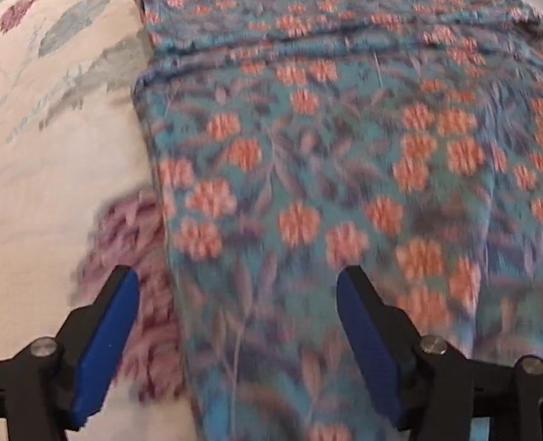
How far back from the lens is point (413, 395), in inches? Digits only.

2.7

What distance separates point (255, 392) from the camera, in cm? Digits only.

12.5

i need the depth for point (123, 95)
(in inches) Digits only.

8.9

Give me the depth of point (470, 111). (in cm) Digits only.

18.3

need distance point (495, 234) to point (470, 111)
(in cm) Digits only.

7.1

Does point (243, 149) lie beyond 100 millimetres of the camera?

yes

